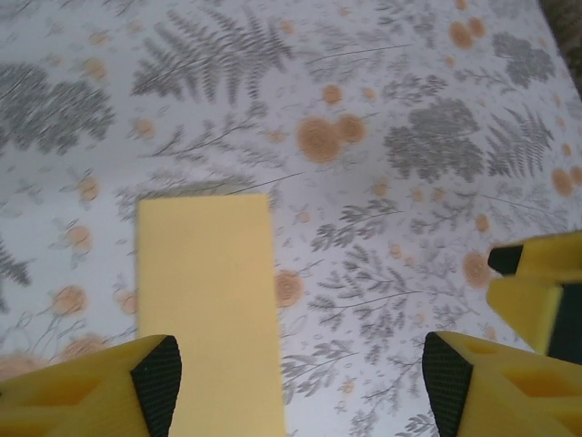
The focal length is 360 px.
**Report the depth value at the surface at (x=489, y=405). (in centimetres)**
6.3 cm.

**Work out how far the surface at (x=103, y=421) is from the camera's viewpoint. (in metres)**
That's 0.060 m.

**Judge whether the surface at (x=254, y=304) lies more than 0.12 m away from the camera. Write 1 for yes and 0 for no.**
1

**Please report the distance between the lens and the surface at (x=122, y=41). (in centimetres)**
28.5 cm.

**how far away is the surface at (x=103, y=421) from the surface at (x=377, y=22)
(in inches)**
roughly 17.8 in

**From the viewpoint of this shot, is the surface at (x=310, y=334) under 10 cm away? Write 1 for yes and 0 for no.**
0

